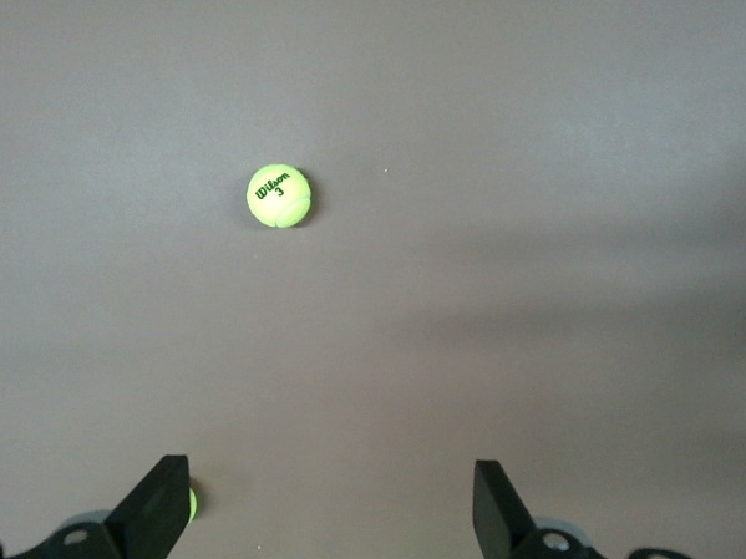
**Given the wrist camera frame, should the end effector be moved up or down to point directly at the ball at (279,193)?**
up

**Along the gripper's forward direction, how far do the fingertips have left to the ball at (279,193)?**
36.0 cm

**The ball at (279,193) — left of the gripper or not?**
yes

